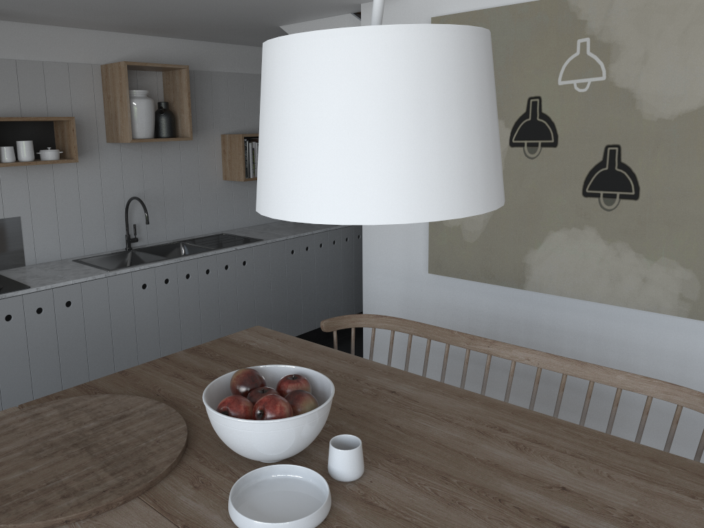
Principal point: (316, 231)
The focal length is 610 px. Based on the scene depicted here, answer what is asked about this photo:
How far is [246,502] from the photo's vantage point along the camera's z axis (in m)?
1.28

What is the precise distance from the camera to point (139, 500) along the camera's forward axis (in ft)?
4.29

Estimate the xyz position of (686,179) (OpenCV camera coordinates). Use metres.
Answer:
(1.34, -0.19, 2.20)

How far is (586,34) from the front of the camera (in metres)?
2.36

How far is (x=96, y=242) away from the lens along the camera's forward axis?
12.9ft

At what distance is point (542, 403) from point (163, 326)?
2177 mm

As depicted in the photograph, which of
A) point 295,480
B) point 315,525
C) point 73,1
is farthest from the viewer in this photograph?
point 73,1

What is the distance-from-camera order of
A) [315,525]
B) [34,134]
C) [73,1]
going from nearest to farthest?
[315,525] < [73,1] < [34,134]

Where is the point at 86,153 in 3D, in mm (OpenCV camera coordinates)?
(-1450, -488, 3814)

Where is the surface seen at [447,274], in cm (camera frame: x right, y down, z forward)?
(63, 21, 295)

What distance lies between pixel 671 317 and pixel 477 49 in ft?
6.24

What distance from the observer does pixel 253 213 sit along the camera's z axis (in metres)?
4.88

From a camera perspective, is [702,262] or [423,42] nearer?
[423,42]

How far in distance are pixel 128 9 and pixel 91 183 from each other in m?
1.18

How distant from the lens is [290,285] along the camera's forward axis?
4.46m

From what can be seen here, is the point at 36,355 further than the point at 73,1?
Yes

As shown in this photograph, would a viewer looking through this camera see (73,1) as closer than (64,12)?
Yes

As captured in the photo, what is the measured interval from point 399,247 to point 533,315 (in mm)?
770

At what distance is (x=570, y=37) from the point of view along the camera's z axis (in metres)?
2.40

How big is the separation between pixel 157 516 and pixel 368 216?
805 millimetres

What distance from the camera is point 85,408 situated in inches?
67.1

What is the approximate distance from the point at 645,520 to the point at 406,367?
3.57ft

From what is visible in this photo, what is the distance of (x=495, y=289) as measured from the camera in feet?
9.35
